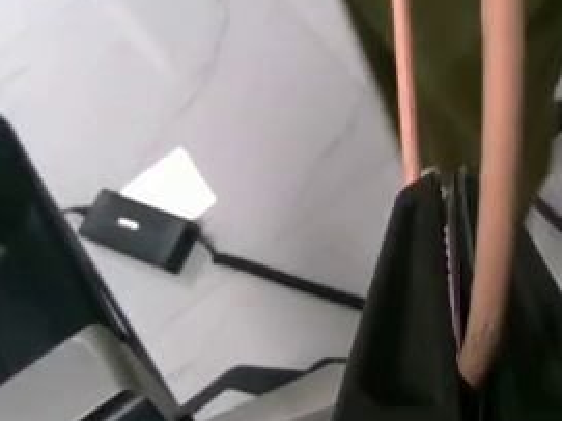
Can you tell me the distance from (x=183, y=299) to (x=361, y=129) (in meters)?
0.439

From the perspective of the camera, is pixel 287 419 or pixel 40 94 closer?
pixel 287 419

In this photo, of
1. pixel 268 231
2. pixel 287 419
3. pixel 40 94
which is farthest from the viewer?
pixel 40 94

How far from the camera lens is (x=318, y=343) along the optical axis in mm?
1092

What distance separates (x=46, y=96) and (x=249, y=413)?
934 mm

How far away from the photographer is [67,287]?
17.51 inches

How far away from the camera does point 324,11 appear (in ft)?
4.489

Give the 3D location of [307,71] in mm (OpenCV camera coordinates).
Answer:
(58, -273, 1327)

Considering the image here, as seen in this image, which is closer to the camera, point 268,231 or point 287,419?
point 287,419

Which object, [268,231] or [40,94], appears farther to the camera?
[40,94]

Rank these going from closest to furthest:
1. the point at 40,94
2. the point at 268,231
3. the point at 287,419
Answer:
the point at 287,419 < the point at 268,231 < the point at 40,94

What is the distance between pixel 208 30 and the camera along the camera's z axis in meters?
1.447

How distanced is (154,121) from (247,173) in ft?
0.797

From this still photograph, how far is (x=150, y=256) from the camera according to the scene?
1204mm

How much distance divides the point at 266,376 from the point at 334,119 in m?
0.564

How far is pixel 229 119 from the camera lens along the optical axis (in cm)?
133.7

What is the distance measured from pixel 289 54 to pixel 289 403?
76.0cm

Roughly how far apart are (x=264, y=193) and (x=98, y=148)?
0.373 metres

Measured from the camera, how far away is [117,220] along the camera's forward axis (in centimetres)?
125.1

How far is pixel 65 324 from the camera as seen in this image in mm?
433

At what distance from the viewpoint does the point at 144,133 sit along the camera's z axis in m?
1.383

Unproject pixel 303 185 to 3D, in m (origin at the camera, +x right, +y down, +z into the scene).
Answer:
(0.046, -0.046, 1.227)

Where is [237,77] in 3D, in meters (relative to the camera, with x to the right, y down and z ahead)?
(-0.080, -0.266, 1.373)
